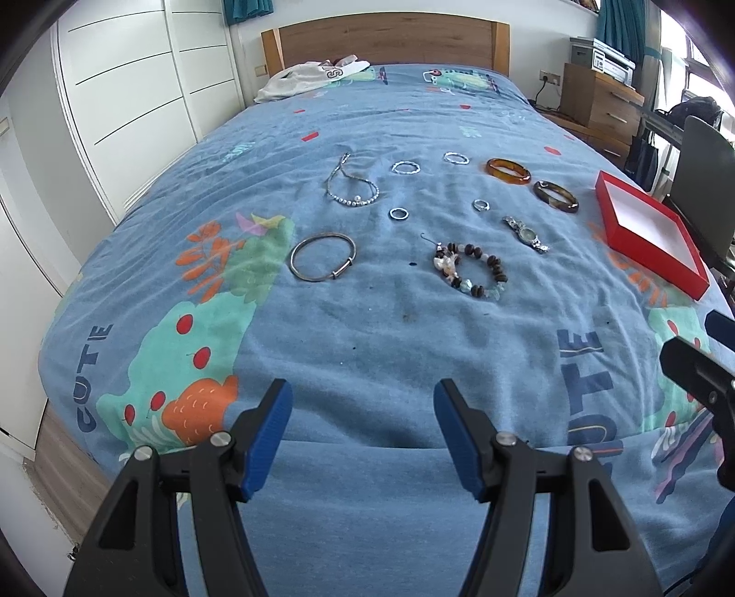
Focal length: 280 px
How far into the scene is the spot at pixel (391, 468), counting from the camera? ~14.8 cm
Can you measure the spot at pixel (600, 339) to the spot at pixel (423, 227)? ~21.9 cm
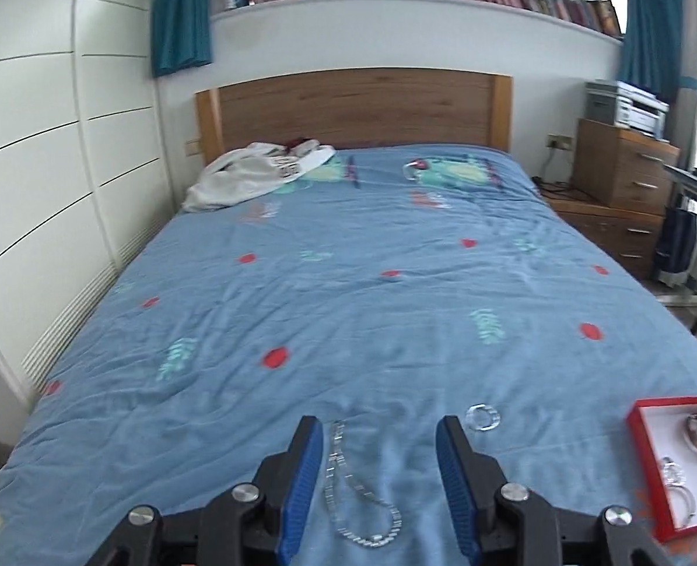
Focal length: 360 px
How far into the scene is the spot at pixel (156, 125), counting from the camera? ~160.8 cm
Can you measure the spot at pixel (156, 125) to the spot at pixel (191, 469)? ~186.0 cm
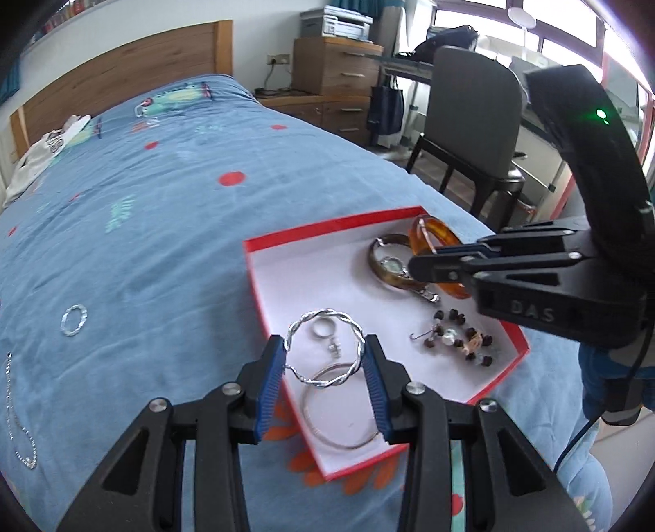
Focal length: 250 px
How far into the scene is the spot at pixel (192, 188), counting from the camera? ~34.4 cm
Can you measure the spot at pixel (209, 142) to the spot at pixel (327, 325)? ~51.9 cm
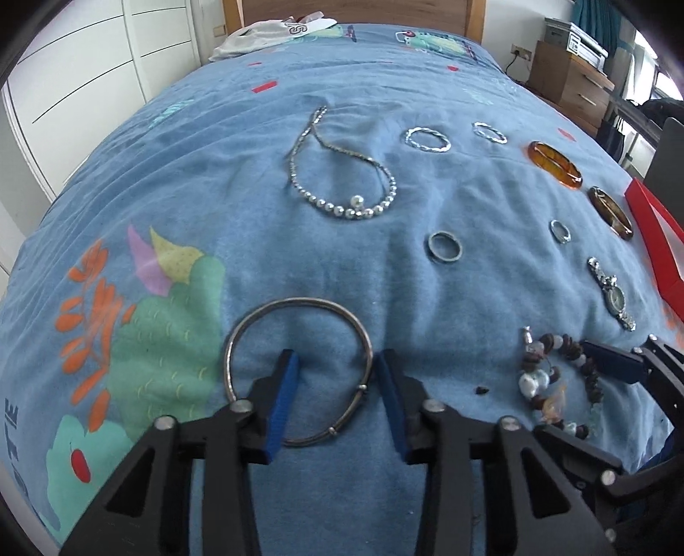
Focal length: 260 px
How far into the scene is the spot at pixel (148, 399), counting from the camera? ~9.5 cm
Can you measure the spot at pixel (412, 104) to the spot at pixel (532, 398)? ~29.5 cm
